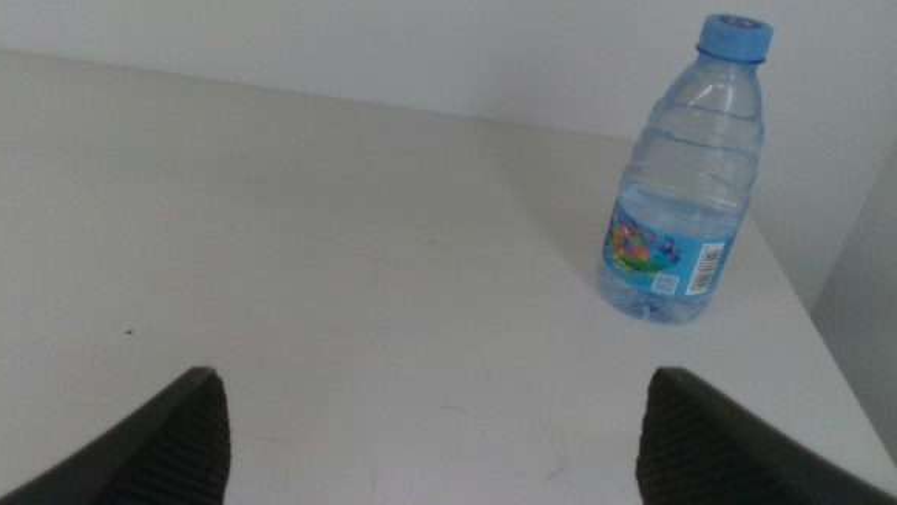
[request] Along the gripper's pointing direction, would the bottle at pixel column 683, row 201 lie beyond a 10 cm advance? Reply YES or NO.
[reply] YES
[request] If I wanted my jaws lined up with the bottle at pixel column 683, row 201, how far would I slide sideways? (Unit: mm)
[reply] From here, 137 mm right.
